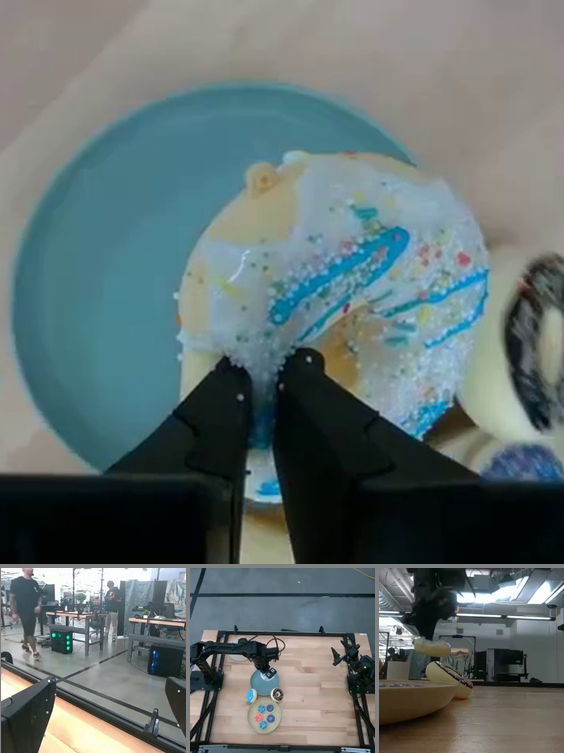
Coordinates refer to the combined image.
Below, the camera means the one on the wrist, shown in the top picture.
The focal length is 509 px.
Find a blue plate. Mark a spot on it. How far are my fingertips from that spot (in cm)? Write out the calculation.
Where the fingertips would meet: at (255, 376), depth ~ 11.0 cm
Blue plate: at (94, 268), depth ~ 21.1 cm
Ahead = object depth - fingertip depth = 21.1 - 11.0 = 10.1 cm
Right of the fingertips ~ -5.7 cm
Down from the fingertips ~ -2.7 cm
Straight-line distance = sqrt(ahead**2 + right**2 + down**2) = sqrt(10.1**2 + (-5.7)**2 + (-2.7)**2) = 11.9 cm
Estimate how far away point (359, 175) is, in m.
0.098
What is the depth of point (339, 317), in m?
0.105
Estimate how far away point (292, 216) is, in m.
0.096
